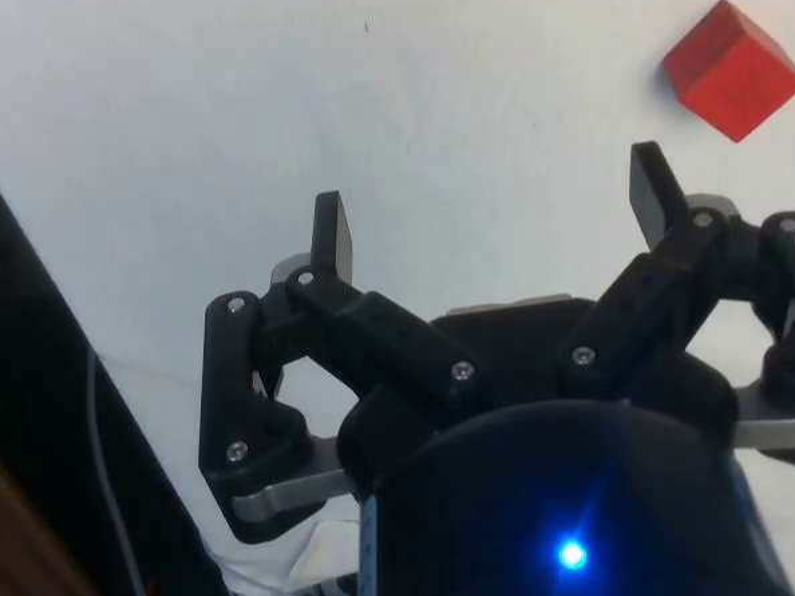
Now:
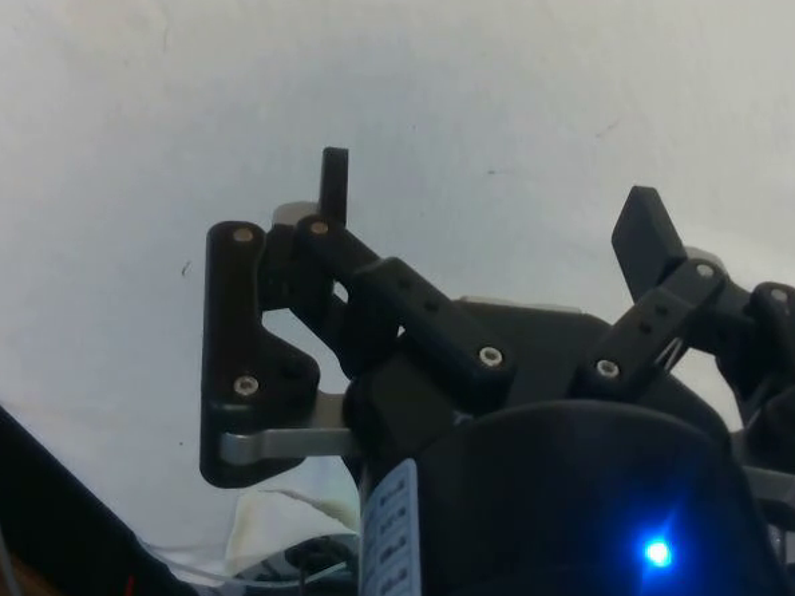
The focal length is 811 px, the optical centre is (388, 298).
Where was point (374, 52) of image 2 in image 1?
[578, 179]
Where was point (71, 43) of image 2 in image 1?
[330, 135]
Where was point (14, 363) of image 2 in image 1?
[161, 381]
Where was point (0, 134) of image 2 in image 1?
[237, 194]
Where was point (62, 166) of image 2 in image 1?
[279, 227]
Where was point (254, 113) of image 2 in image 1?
[461, 210]
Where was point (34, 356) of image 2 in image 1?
[182, 377]
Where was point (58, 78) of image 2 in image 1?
[307, 159]
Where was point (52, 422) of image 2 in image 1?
[173, 436]
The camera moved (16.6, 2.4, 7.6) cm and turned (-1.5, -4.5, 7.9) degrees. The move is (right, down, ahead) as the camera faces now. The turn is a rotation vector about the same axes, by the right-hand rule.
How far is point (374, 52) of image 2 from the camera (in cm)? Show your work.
Match in image 1: (578, 179)
Lens distortion: small
Corrected for the turn = (578, 179) rotated by (1.5, 4.5, -7.9) degrees = (627, 124)
Shift in x = 627 - 374 = 253 px
Pixels from centre = 627 - 388 = 239 px
Depth = (focal length · move right - pixels from centre · move ahead) / shift = (811 · 16.6 - 239 · 7.6) / 253 = (13462.6 - 1816.4) / 253 = 11646.2 / 253 = 46.0 cm
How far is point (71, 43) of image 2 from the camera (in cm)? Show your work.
Match in image 1: (330, 135)
Lens distortion: small
Corrected for the turn = (330, 135) rotated by (1.5, 4.5, -7.9) degrees = (370, 119)
Shift in x = 370 - 71 = 299 px
Pixels from centre = 370 - 388 = -18 px
Depth = (focal length · move right - pixels from centre · move ahead) / shift = (811 · 16.6 - (-18) · 7.6) / 299 = (13462.6 - (-136.8)) / 299 = 13599.4 / 299 = 45.5 cm
